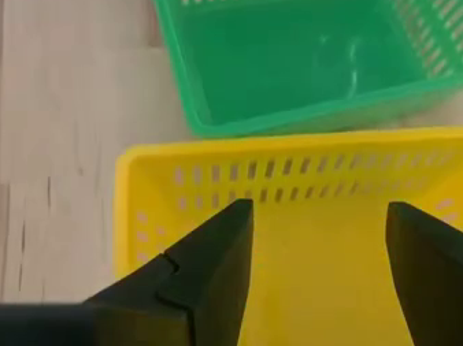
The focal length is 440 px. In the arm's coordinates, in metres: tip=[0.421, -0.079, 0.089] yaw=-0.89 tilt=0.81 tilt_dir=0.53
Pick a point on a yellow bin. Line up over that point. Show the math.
Yellow bin: at (318, 188)
Where the gripper would land: (276, 275)
Gap right in the picture ≈ 0.016 m
Gap up in the picture ≈ 0.035 m
Picture right, in the arm's axes = (cos(yaw), sin(yaw)) = (cos(-0.89), sin(-0.89)) = (0.629, -0.777)
Picture up, in the arm's axes = (-sin(yaw), cos(yaw)) = (0.777, 0.629)
Move = gap right · picture right + gap up · picture up = 0.016 · (0.629, -0.777) + 0.035 · (0.777, 0.629) = (0.037, 0.010) m
Goal = tip + move = (0.421, -0.079) + (0.037, 0.010) = (0.458, -0.069) m
Length of the move = √(0.037² + 0.010²) = 0.038 m
Already lined up (within 0.02 m)? 0.038 ≥ 0.02, so no
